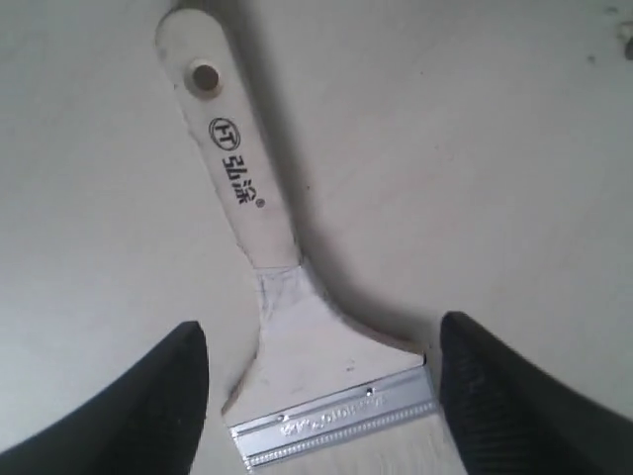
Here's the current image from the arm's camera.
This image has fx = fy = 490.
Could you work out the distance between the spot at 399,94 and the spot at 96,354?
Options: 17 cm | 8 cm | 35 cm
=> 17 cm
Which is more close to camera, the spot at 399,94 or the spot at 19,396?
Options: the spot at 19,396 | the spot at 399,94
=> the spot at 399,94
At what distance from the camera does the spot at 404,359 appear?
Options: 21 cm | 32 cm
=> 21 cm
Distance of the spot at 580,188 relative to the spot at 19,396?
Options: 5 cm | 9 cm | 15 cm | 26 cm
=> 26 cm
Please tell me the depth of the spot at 96,354 as seen from the camera.
Options: 21 cm | 14 cm
=> 21 cm
